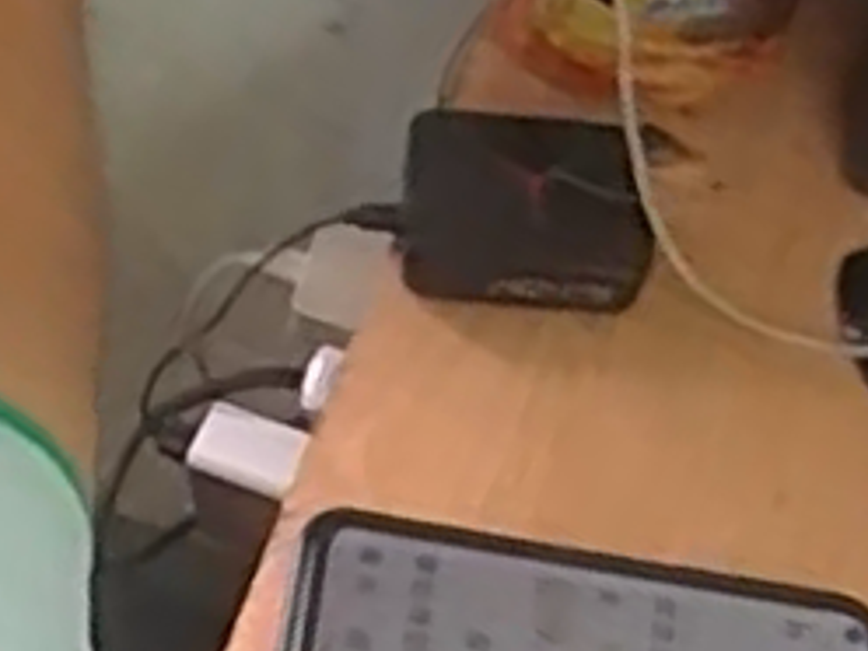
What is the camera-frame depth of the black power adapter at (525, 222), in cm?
63.1
